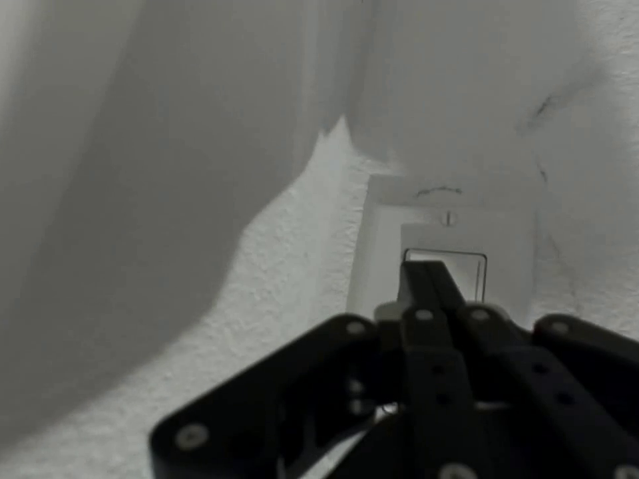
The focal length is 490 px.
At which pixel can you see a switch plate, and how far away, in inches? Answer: <445, 236>, 8in
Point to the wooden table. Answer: There isn't a wooden table in this view.
